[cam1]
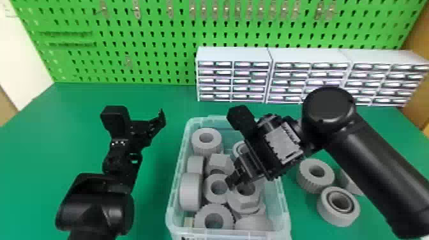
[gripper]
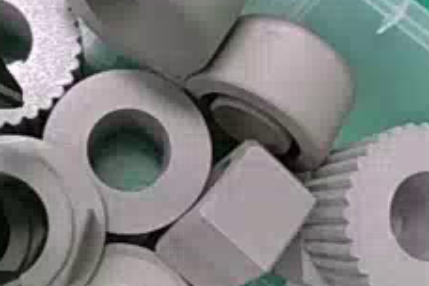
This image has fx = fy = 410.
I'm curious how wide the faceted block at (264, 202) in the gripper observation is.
5.2 cm
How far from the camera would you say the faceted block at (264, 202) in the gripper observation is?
21.7 cm
